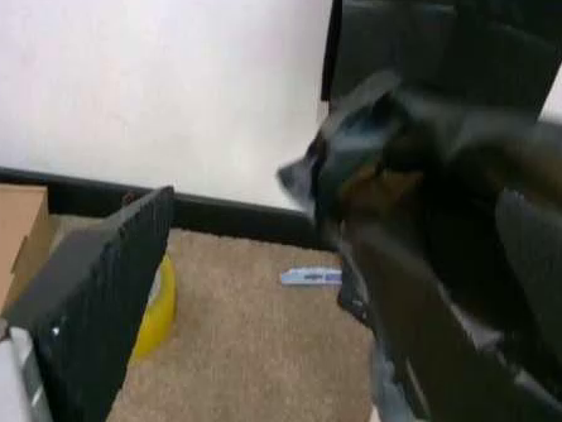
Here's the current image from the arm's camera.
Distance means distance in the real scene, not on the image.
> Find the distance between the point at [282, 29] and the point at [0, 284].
It's about 15.8 in.
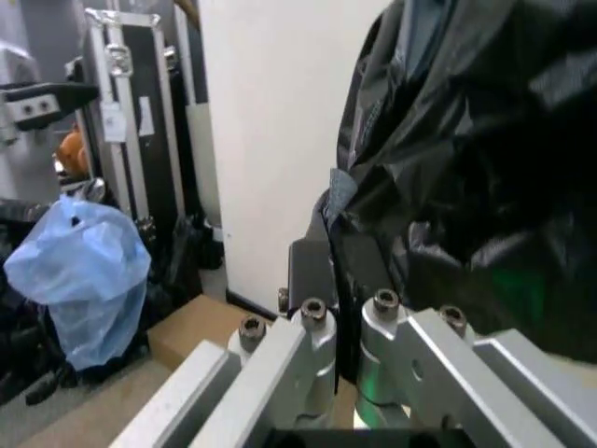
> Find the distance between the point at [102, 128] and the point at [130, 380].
It's about 25.3 in.
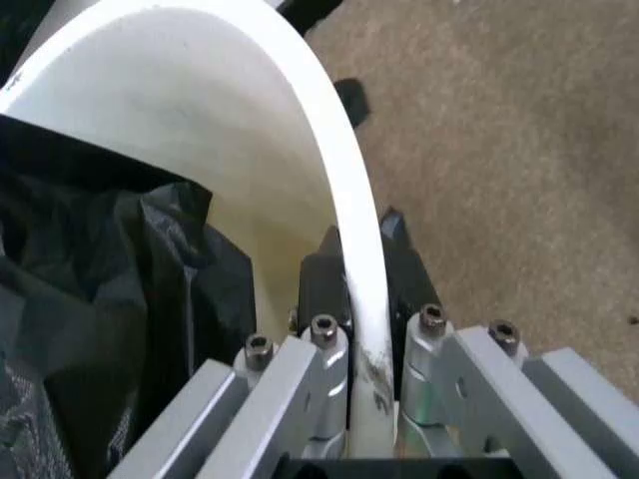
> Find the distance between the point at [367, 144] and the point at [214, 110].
It's about 10.2 in.
